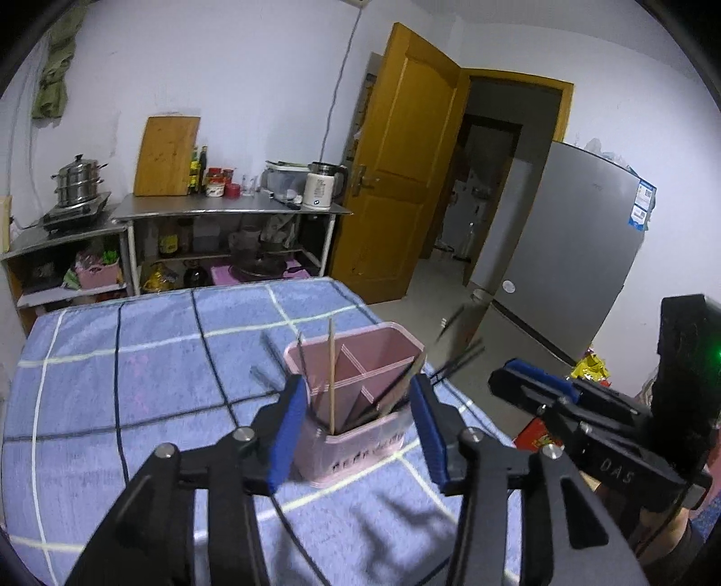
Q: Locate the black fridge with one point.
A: black fridge not visible
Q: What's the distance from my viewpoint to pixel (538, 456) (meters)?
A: 0.061
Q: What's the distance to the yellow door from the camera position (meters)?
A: 1.514
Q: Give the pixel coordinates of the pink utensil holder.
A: (361, 433)
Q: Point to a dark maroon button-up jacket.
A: no dark maroon button-up jacket in this image
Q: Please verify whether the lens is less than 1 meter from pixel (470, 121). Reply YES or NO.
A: NO
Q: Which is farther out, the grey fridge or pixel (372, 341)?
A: grey fridge
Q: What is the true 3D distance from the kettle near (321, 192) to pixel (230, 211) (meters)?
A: 0.449
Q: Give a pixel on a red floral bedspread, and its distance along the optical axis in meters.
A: can't see any red floral bedspread
